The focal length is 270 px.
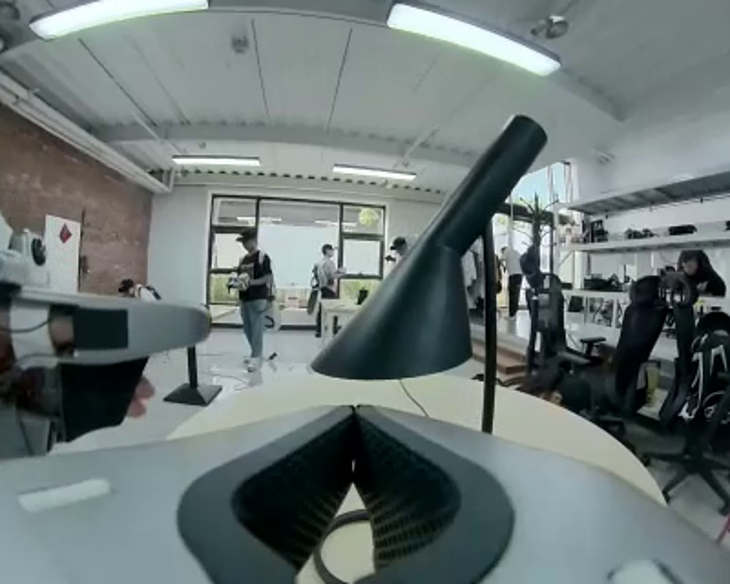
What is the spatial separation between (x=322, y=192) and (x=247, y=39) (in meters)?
2.581

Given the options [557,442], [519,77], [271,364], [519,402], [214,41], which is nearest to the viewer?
[557,442]

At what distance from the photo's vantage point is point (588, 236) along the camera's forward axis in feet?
6.726

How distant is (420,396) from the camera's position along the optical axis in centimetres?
70.1

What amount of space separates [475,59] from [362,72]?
85.6 centimetres

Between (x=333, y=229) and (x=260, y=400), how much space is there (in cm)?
360.2

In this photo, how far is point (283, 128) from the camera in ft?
8.549

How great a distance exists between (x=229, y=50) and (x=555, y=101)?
2680 mm

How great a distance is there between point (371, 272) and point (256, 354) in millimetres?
2032

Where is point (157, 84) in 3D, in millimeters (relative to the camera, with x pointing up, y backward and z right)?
(1781, -1658, -1799)

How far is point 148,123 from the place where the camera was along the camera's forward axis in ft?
7.161

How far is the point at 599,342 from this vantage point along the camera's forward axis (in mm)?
1620

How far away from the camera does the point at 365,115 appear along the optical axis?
240.2 centimetres

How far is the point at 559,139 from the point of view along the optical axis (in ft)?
7.550

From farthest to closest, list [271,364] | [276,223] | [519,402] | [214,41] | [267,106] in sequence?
1. [276,223]
2. [271,364]
3. [267,106]
4. [214,41]
5. [519,402]

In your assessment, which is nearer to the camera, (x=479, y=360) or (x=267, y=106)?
(x=267, y=106)

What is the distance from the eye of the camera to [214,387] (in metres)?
1.979

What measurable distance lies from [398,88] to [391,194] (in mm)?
2140

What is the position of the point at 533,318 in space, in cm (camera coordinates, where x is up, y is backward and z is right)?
(-18.9, -170.4, 114.2)

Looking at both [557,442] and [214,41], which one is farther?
[214,41]

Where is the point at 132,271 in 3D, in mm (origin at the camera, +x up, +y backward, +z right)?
(279, -3423, -3548)

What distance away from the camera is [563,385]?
1.064 m

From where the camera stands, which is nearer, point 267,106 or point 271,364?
point 267,106
